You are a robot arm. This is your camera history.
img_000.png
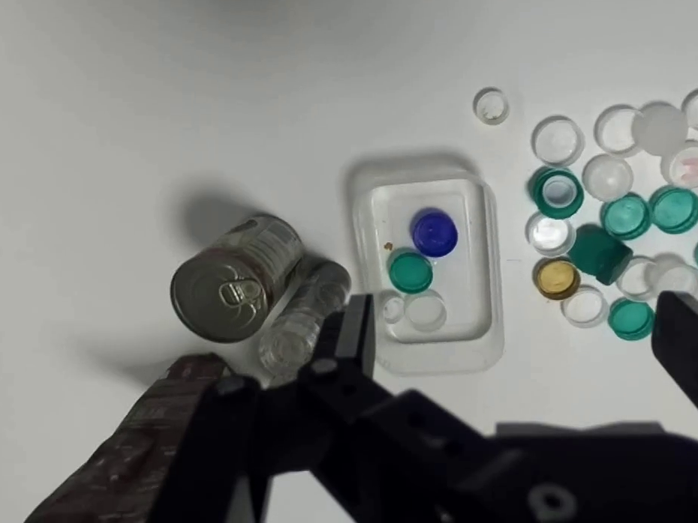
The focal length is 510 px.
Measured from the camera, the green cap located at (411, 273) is 472 millimetres away.
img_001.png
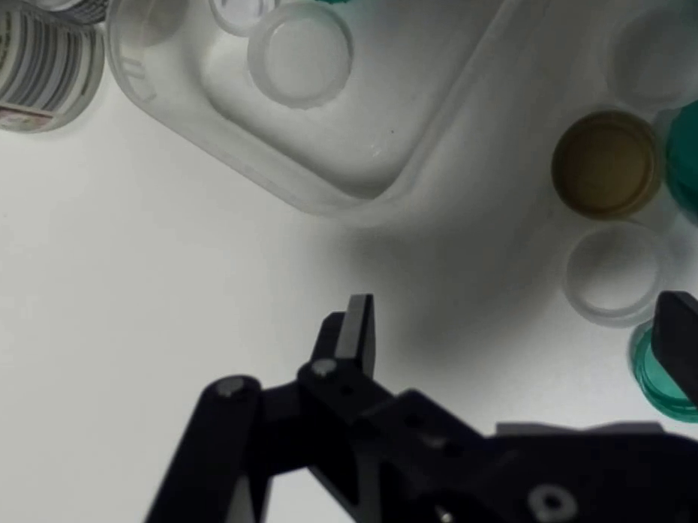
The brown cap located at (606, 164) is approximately 39 millimetres in width.
